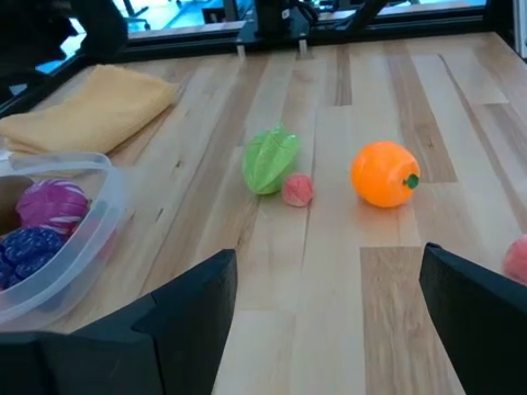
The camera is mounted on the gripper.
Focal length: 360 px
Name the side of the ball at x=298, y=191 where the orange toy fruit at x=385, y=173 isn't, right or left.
left
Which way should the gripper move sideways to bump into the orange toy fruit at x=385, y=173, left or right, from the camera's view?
right
